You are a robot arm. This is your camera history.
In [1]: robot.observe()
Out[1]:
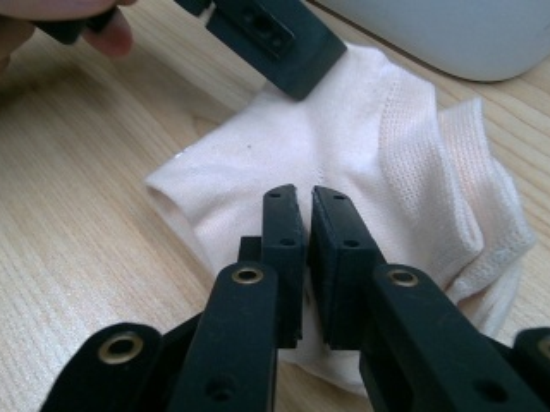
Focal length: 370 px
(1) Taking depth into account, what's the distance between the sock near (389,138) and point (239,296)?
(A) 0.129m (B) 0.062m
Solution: B
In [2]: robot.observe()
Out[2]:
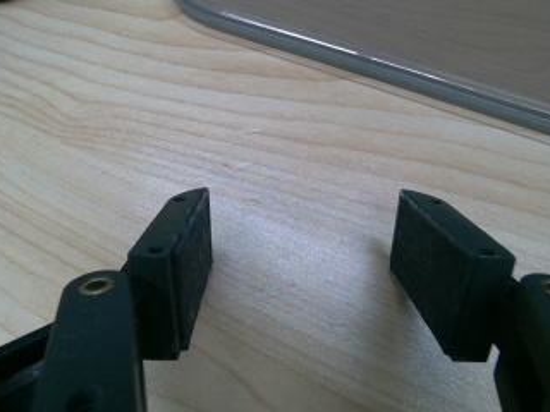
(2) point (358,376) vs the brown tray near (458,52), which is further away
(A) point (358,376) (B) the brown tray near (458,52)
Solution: B
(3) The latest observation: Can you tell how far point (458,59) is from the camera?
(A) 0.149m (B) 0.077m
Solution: A
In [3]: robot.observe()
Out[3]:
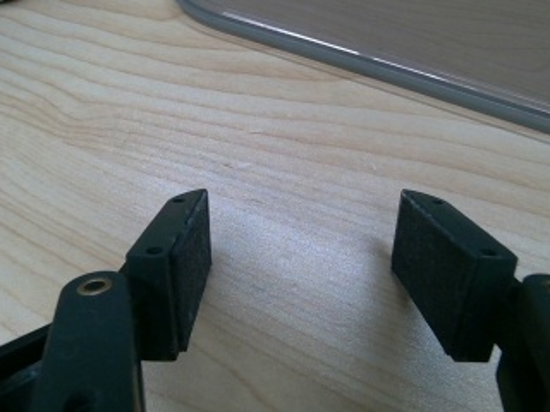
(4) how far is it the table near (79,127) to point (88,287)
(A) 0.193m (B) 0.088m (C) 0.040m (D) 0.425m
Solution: B
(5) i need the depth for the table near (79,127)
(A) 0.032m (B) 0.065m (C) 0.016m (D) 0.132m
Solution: D
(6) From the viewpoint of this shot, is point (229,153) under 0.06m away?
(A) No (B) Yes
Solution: A
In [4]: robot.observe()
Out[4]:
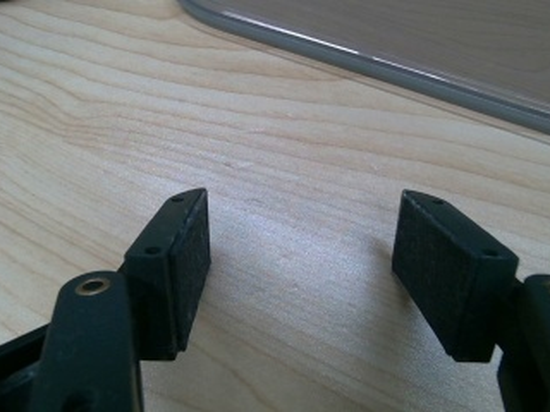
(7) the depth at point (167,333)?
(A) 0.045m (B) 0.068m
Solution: B
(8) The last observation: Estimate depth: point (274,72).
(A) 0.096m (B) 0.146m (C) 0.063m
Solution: B
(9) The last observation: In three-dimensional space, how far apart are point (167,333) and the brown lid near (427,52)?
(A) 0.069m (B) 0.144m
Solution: B
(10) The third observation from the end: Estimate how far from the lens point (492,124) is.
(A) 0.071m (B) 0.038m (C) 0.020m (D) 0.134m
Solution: D
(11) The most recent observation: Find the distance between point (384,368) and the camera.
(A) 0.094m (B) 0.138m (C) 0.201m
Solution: A
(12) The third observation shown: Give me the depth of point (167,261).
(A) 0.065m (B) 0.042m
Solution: A
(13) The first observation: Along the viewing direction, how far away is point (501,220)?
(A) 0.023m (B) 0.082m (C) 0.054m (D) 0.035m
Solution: B
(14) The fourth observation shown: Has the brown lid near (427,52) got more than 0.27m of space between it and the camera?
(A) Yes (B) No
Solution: B
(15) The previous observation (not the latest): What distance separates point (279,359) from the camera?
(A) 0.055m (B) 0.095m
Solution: B
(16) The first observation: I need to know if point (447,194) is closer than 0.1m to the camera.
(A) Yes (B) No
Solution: A
